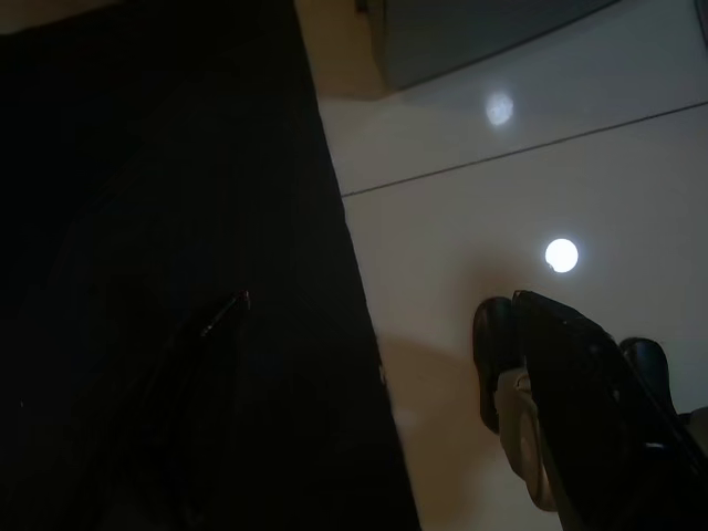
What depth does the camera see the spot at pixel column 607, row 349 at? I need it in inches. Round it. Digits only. 3
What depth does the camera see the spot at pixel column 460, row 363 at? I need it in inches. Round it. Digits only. 25
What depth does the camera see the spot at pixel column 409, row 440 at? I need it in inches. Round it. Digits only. 25
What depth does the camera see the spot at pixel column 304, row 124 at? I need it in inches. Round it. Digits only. 26
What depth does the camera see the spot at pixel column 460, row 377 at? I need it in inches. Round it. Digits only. 25
